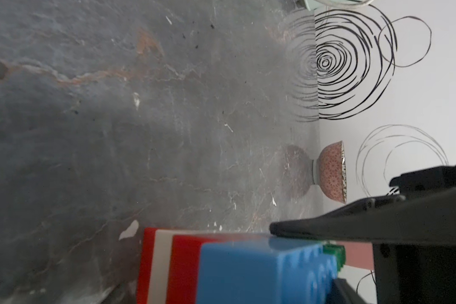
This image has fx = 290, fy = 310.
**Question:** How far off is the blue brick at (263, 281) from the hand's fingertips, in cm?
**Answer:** 4.3

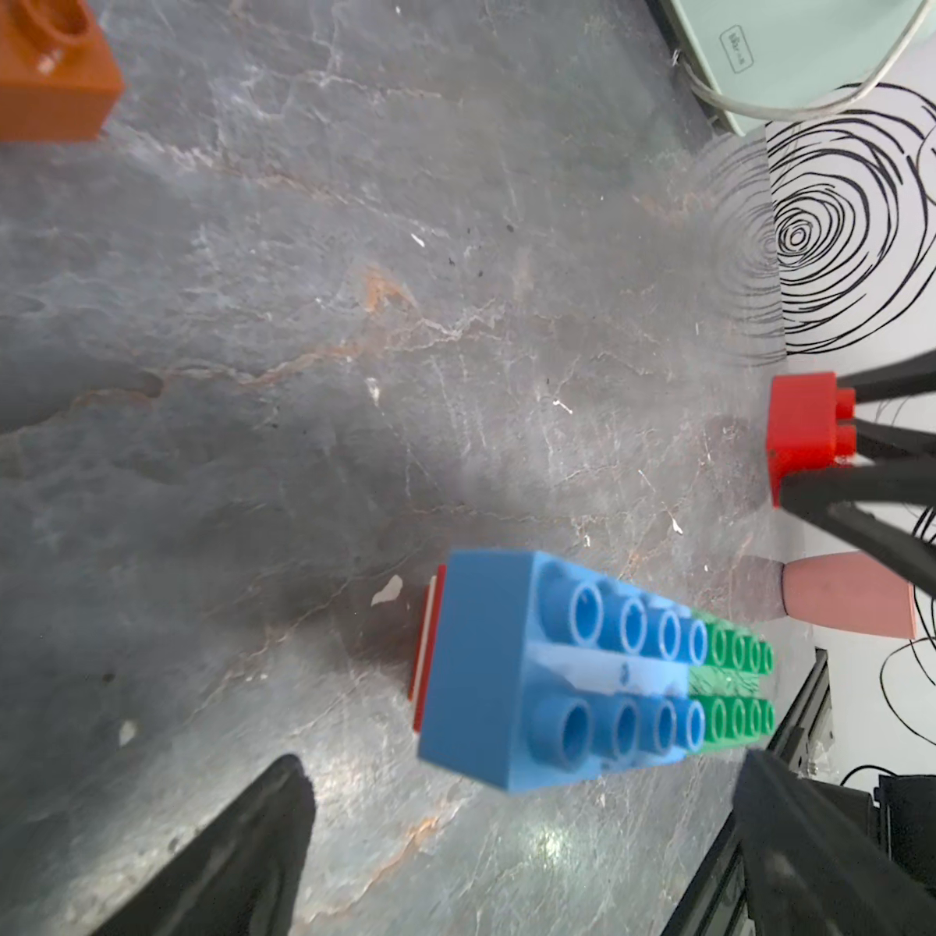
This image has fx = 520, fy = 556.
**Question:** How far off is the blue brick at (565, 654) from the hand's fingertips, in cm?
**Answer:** 2.8

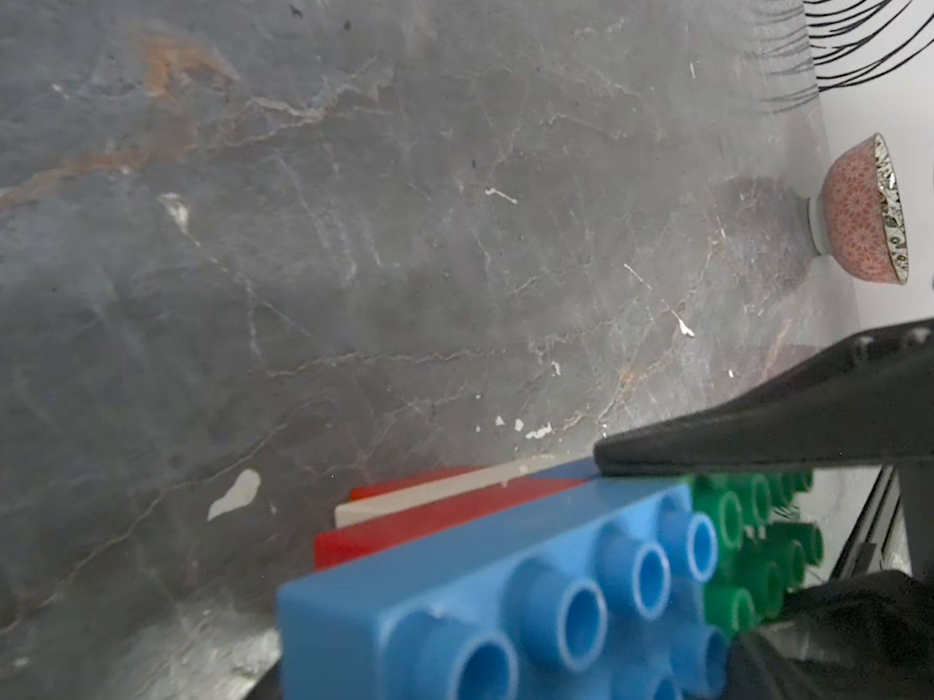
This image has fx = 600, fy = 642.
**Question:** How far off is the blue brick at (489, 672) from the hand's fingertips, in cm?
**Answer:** 3.9

